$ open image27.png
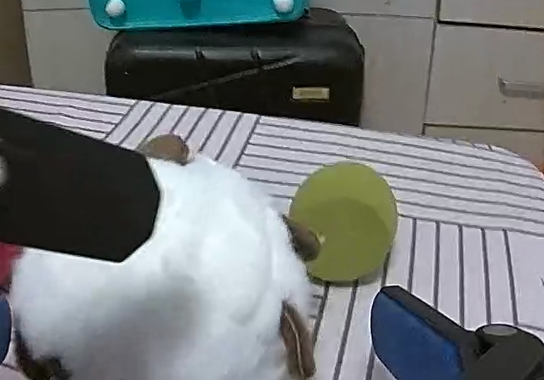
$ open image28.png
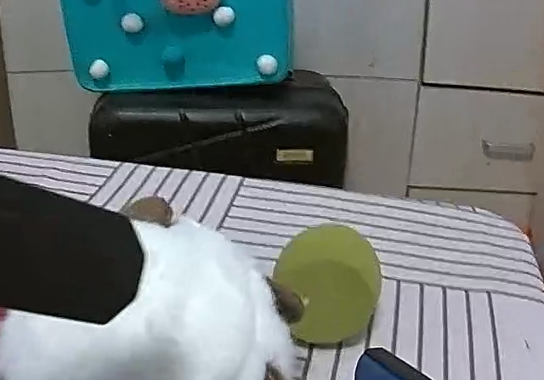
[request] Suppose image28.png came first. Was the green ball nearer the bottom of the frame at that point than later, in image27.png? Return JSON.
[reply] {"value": "yes"}
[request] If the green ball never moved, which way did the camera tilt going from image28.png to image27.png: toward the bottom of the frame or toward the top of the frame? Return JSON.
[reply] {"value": "toward the bottom of the frame"}
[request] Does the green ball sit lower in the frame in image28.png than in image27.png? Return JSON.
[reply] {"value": "yes"}
